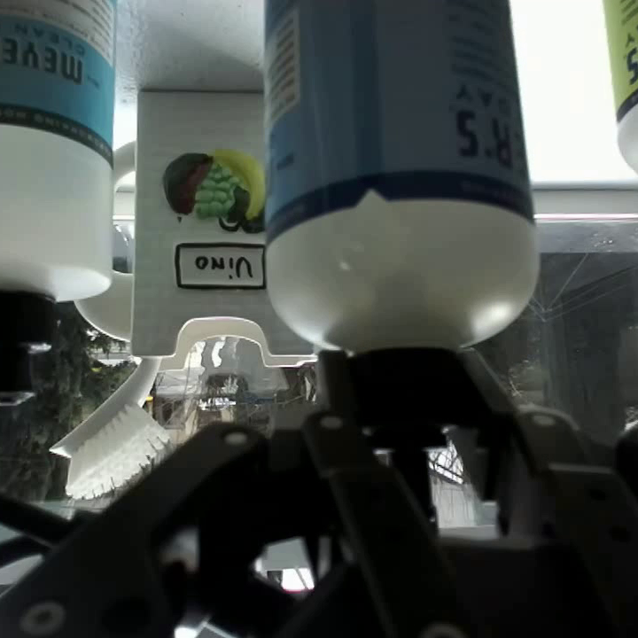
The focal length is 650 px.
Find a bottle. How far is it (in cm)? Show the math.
Position in the image: (403, 260)
Edge pixels: (268, 176), (527, 174)
Size in the image = sqrt((527 - 268)^2 + (176 - 174)^2) = 259 px
Real size ≈ 5.8 cm
Depth = focal length * real size / size in the image = 650 * 5.8 / 259 = 14.6 cm
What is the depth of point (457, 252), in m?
0.137
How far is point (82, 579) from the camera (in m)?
0.086
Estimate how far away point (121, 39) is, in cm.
36.8
